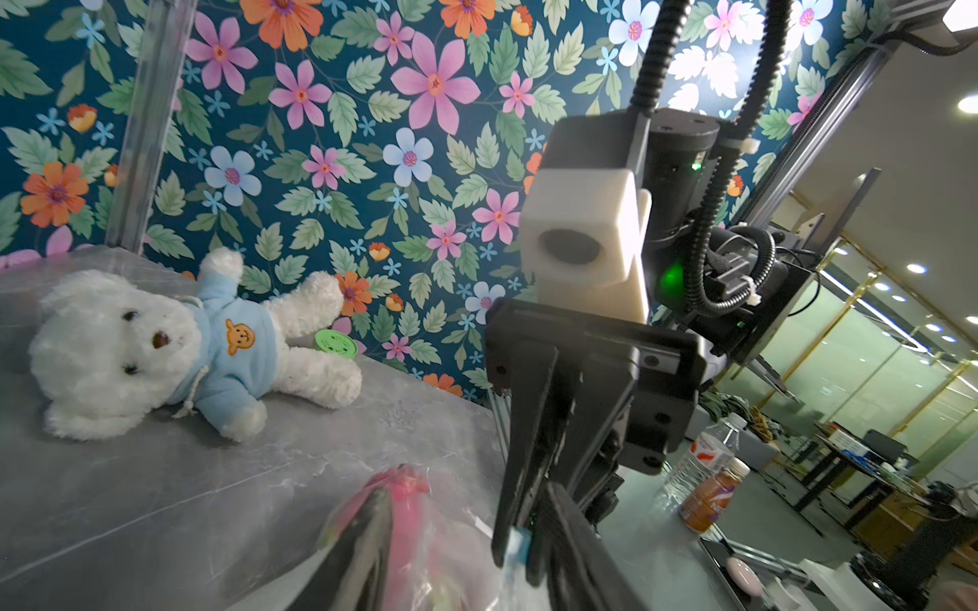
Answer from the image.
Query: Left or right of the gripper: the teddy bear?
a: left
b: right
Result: a: left
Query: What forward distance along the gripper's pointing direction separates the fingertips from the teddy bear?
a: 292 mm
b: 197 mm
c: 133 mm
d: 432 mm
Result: b: 197 mm
